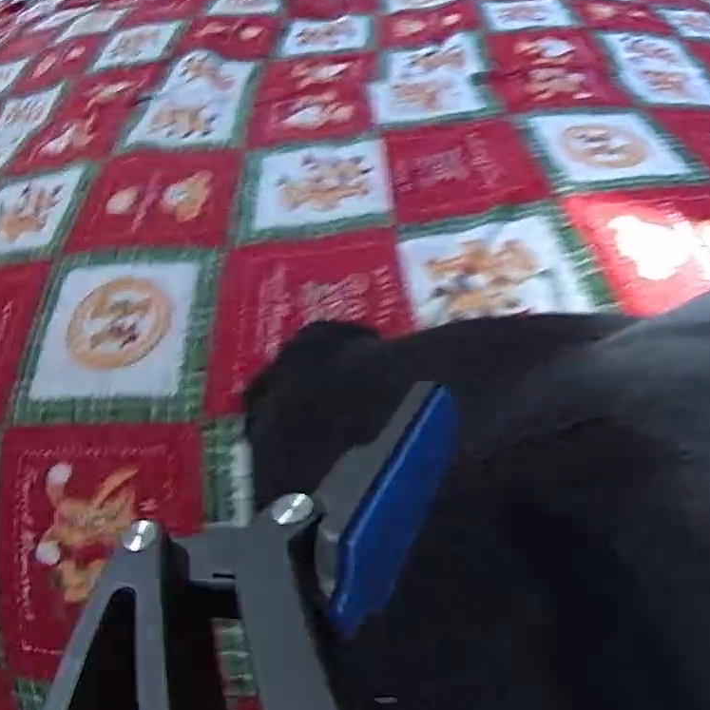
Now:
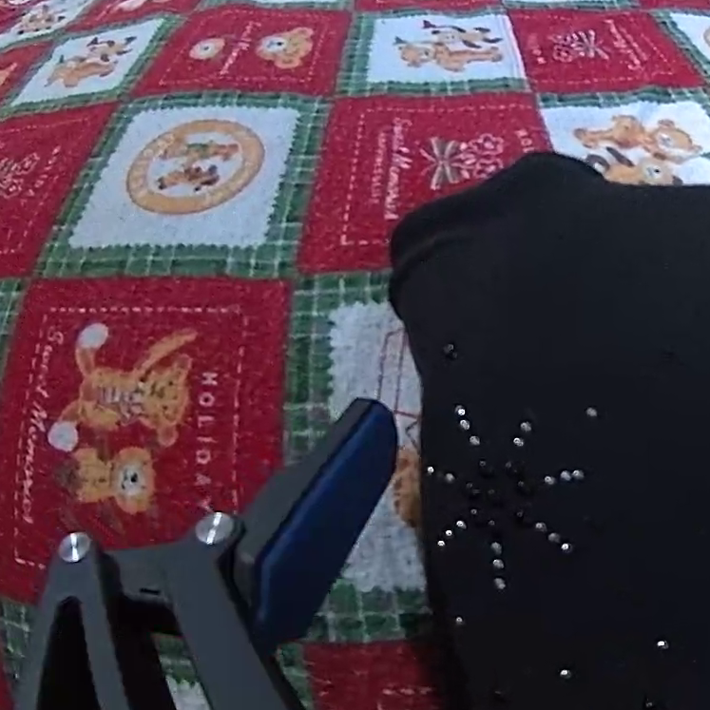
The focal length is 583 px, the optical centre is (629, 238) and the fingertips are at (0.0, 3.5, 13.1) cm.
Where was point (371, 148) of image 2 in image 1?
[256, 298]
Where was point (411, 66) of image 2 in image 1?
[291, 208]
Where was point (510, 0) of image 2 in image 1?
[385, 121]
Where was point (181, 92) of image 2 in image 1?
[102, 249]
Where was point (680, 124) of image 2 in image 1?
[522, 242]
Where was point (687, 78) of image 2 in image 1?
[536, 191]
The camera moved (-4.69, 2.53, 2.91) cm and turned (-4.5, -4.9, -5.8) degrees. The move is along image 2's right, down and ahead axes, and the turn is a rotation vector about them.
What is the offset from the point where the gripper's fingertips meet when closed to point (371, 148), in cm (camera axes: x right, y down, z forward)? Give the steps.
In image 1: (256, 298)
Lens distortion: too large to triangulate
Estimated depth ≈ 19.1 cm
Right of the camera ≈ -9.2 cm
Down from the camera ≈ -3.2 cm
From the fingertips = (right, down, depth) − fingertips = (-9.2, -3.2, 19.1) − (0.0, 3.5, 13.1) = (-9.2, -6.7, 6.0) cm
Would closing now pinch that exact spot? no
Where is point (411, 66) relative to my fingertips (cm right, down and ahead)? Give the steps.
In image 1: (291, 208)
Lens distortion: too large to triangulate
Estimated depth ≈ 24.0 cm
Right of the camera ≈ -9.8 cm
Down from the camera ≈ -7.7 cm
From the fingertips = (right, down, depth) − fingertips = (-9.8, -7.7, 24.0) − (0.0, 3.5, 13.1) = (-9.8, -11.2, 10.9) cm
Would closing now pinch that exact spot? no
